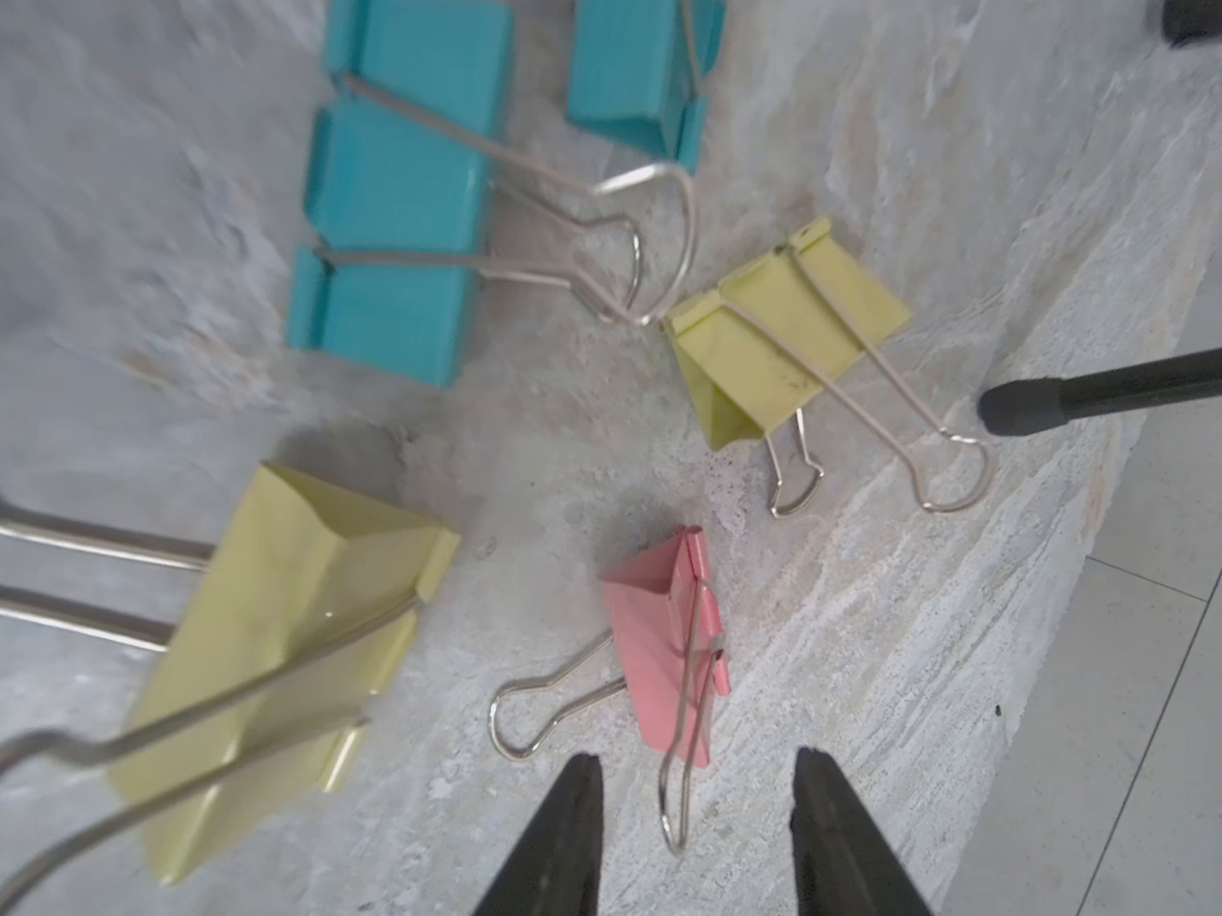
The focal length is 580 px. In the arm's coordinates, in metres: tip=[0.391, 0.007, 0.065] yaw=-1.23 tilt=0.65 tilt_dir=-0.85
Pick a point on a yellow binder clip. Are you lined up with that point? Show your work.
Yellow binder clip: pixel (771, 335)
Going straight down, the gripper lands at: (574, 632)
Offset right in the image ≈ 0.039 m
Offset up in the image ≈ 0.065 m
Image right, in the arm's axes = (cos(yaw), sin(yaw)) = (cos(-1.23), sin(-1.23)) = (0.334, -0.942)
Image up, in the arm's axes = (-sin(yaw), cos(yaw)) = (0.942, 0.334)
Move = offset right × image right + offset up × image up = 0.039 × (0.334, -0.942) + 0.065 × (0.942, 0.334) = (0.074, -0.015) m
New position = tip + move = (0.391, 0.007) + (0.074, -0.015) = (0.465, -0.008) m
Length of the move = √(0.074² + (-0.015)²) = 0.076 m
Lined up (within 0.02 m)? 0.076 ≥ 0.02, so no
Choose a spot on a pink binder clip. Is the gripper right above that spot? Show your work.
Pink binder clip: pixel (657, 591)
Going straight down, the gripper lands at: (574, 632)
Offset right in the image ≈ 0.011 m
Offset up in the image ≈ 0.014 m
Image right, in the arm's axes = (cos(yaw), sin(yaw)) = (cos(-1.23), sin(-1.23)) = (0.334, -0.942)
Image up, in the arm's axes = (-sin(yaw), cos(yaw)) = (0.942, 0.334)
Move = offset right × image right + offset up × image up = 0.011 × (0.334, -0.942) + 0.014 × (0.942, 0.334) = (0.017, -0.006) m
New position = tip + move = (0.391, 0.007) + (0.017, -0.006) = (0.408, 0.001) m
Length of the move = √(0.017² + (-0.006)²) = 0.018 m
Lined up (within 0.02 m)? 0.018 < 0.02, so yes
